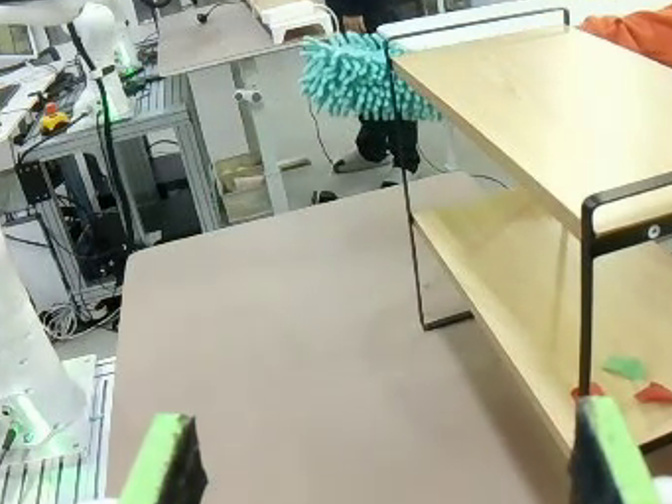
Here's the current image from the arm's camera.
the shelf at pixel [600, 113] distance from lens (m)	0.475
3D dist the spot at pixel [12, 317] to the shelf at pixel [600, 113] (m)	0.778
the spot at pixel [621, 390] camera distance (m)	0.477
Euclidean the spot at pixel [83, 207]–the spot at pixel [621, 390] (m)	2.503
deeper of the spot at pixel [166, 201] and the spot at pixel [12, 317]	spot at pixel [166, 201]
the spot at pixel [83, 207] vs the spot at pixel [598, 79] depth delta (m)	2.142
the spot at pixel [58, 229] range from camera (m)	2.422
